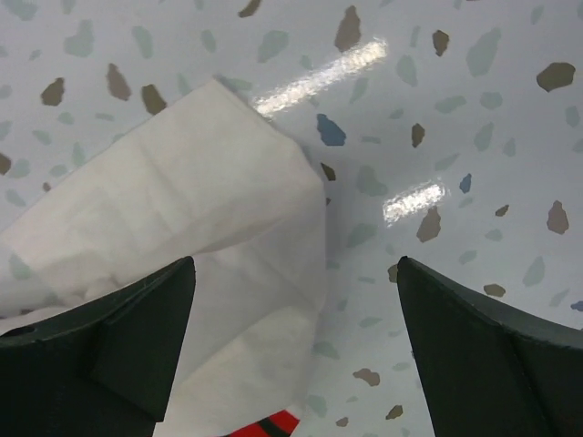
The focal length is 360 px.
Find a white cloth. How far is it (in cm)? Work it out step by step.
Location: (205, 184)
Opposite edges: (111, 148), (304, 388)
Size in pixels = √((304 - 111)² + (388 - 148)²) = 308 px
Physical size ≈ 18.0 cm
Depth = focal length × physical size / size in pixels = 360 × 18.0 / 308 = 21.0 cm
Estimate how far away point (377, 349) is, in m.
0.24
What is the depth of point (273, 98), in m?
0.20
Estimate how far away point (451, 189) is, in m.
0.21
